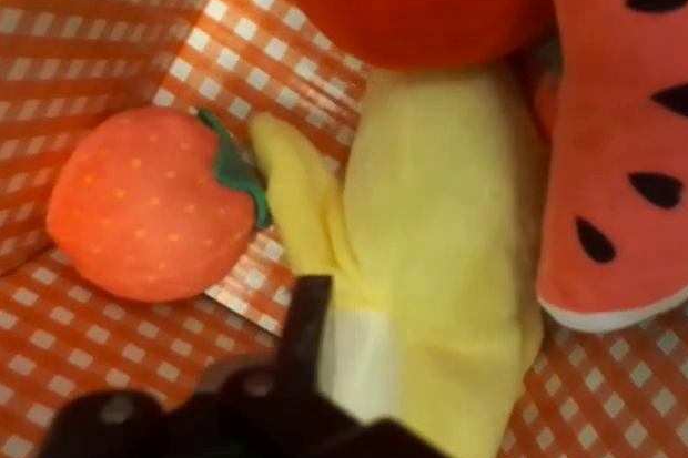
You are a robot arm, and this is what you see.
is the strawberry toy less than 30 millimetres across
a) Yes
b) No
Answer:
b) No
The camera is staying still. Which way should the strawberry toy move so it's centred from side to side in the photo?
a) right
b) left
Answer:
a) right
